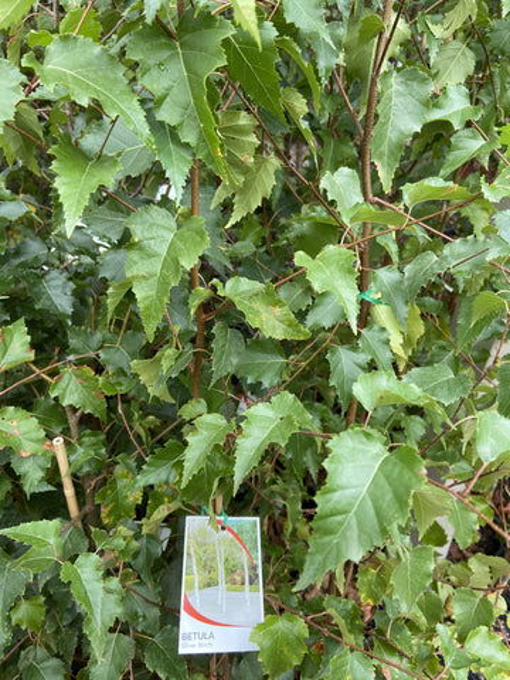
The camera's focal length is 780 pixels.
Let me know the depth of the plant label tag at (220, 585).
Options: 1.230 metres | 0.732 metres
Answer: 0.732 metres
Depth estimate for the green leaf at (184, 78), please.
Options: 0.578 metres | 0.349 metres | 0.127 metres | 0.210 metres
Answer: 0.578 metres
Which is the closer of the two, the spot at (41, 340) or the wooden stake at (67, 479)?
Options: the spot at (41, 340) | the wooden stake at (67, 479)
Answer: the wooden stake at (67, 479)
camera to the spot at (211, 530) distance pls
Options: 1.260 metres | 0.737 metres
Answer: 0.737 metres
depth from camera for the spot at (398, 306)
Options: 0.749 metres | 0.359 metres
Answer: 0.749 metres
